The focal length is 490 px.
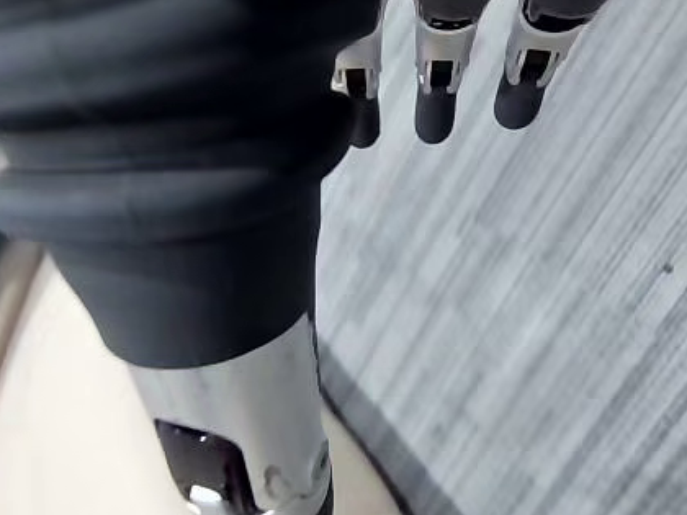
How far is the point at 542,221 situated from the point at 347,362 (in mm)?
398

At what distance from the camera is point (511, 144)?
70.1 centimetres

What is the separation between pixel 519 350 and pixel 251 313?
63.7cm

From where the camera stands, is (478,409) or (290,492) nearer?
(290,492)

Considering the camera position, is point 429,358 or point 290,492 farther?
point 429,358

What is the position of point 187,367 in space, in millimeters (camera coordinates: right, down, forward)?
(-20, 14, 66)

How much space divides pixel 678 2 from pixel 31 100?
0.738m

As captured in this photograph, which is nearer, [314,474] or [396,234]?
[314,474]

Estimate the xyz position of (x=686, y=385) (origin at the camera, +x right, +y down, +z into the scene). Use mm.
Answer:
(357, 133, 508)

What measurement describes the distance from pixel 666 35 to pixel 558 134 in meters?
0.164

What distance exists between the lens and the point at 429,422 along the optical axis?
0.717 m

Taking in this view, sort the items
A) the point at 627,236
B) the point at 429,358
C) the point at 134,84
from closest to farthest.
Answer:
the point at 134,84
the point at 627,236
the point at 429,358

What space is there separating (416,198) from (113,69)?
783mm

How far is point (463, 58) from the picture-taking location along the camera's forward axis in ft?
0.485

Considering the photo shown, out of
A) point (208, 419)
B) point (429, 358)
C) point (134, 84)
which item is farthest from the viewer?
point (429, 358)

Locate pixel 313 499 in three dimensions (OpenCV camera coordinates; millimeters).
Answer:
(-5, 40, 84)

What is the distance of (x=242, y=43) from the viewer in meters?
0.045

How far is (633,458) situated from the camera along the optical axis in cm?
53.2

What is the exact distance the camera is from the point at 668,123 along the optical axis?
0.555 m

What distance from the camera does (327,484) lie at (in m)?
0.088

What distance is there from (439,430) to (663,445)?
279 millimetres

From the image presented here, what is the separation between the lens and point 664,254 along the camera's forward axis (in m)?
0.539

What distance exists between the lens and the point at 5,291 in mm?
988
